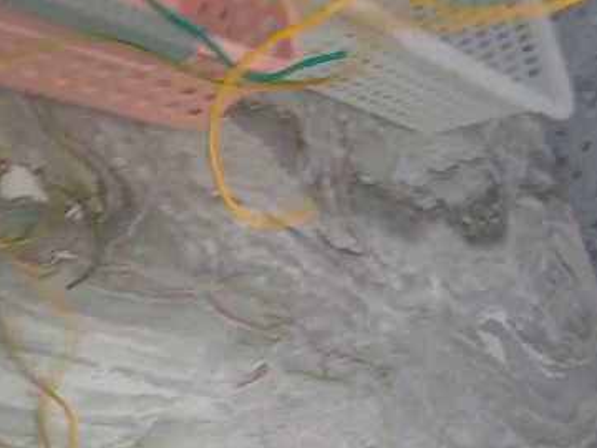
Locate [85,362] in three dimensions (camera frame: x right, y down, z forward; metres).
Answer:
(-0.093, 0.060, 0.272)

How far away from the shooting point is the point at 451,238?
1.704 ft

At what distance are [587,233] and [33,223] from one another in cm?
64.7

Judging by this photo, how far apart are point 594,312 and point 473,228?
0.614ft

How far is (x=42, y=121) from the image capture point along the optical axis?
0.305 metres

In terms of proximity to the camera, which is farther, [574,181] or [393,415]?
[574,181]

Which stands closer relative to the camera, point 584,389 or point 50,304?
point 50,304

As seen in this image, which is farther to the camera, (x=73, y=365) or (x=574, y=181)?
(x=574, y=181)

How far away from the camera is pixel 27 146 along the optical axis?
294 mm

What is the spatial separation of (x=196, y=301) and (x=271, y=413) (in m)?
0.070

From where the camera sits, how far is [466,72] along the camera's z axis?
1.298ft

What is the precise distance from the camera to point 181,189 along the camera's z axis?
0.349 metres

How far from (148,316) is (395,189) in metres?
0.245

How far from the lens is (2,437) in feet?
0.776

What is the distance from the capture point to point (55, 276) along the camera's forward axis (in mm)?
279

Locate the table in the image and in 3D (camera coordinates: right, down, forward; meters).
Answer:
(357,413), at (0.033, 0.110, 0.374)

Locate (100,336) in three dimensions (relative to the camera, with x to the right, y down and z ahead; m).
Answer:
(-0.089, 0.050, 0.282)

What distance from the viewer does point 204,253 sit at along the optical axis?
1.127 ft
